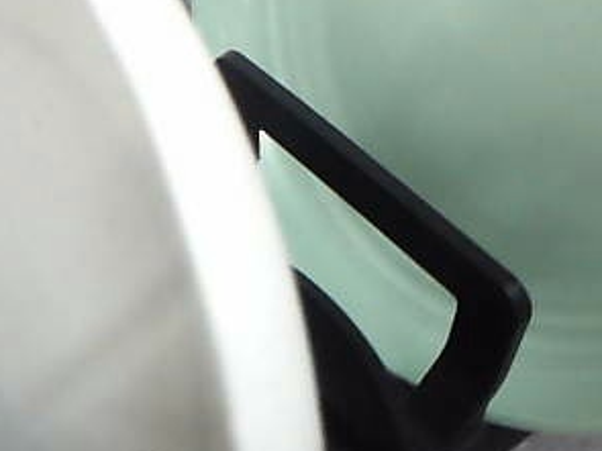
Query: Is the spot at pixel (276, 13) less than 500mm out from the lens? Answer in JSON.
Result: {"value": true}
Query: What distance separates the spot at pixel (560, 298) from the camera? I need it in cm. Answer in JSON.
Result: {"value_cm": 23.3}
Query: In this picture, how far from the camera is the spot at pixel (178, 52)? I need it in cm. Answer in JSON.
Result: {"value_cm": 9.2}
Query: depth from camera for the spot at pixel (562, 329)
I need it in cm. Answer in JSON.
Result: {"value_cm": 23.0}
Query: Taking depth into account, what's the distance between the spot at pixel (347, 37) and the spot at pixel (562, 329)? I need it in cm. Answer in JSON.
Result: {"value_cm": 10.8}
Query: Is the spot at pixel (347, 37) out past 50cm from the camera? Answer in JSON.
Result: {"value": false}
